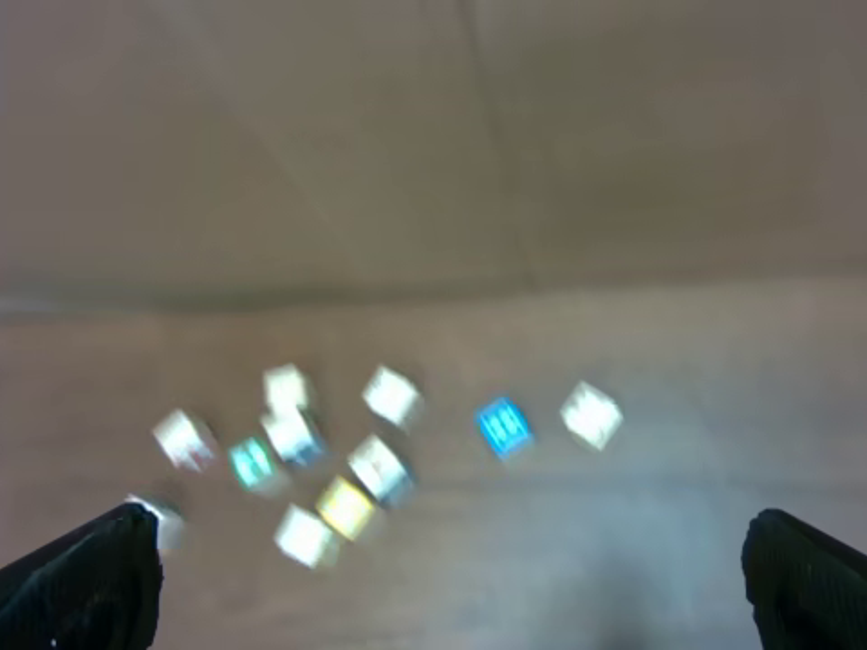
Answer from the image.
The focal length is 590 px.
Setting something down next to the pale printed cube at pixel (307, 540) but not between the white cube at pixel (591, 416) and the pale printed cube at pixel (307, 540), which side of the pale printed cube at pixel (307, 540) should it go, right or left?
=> left
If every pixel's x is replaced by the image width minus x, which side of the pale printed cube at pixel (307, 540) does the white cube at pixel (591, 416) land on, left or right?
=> left
